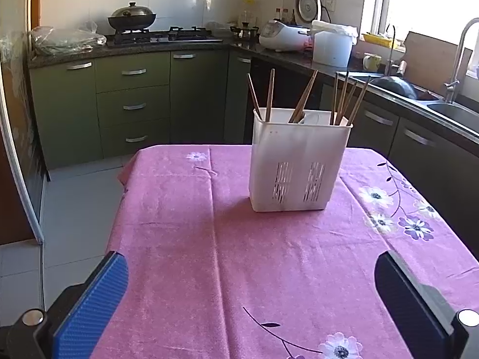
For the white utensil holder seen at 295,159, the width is six inches.
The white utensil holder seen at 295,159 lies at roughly seventeen inches from the camera.
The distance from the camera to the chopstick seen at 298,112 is eighteen inches.
